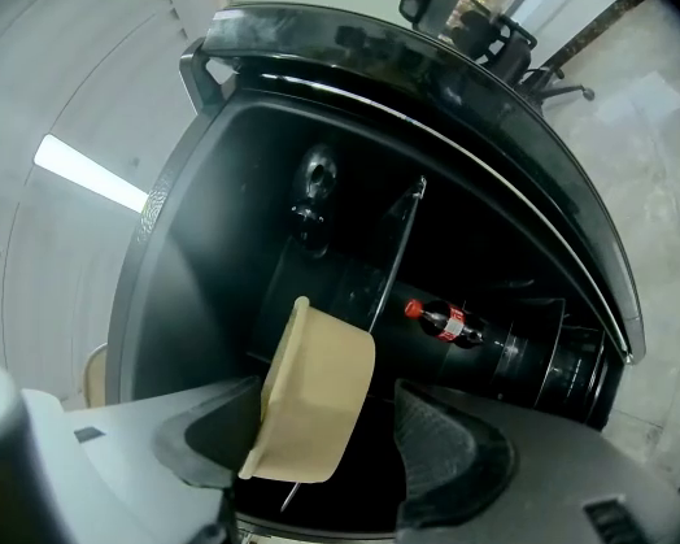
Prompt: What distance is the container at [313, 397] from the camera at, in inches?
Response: 3 inches

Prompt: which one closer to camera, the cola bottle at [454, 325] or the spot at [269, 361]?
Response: the cola bottle at [454, 325]

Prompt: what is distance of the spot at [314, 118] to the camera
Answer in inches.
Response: 5 inches

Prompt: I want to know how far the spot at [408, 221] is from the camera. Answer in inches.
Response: 5 inches

